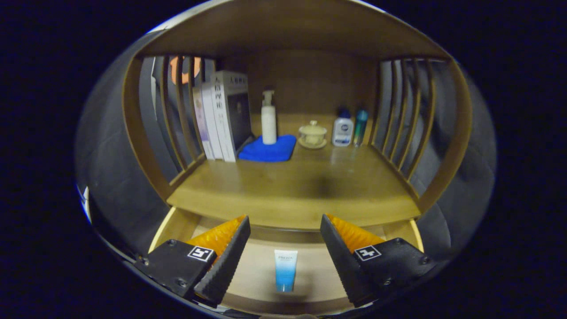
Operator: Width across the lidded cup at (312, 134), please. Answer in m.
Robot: 0.077 m
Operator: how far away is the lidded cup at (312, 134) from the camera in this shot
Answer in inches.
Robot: 15.3 in
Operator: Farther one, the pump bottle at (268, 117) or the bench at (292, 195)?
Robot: The pump bottle
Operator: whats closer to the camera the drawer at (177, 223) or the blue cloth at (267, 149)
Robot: The drawer
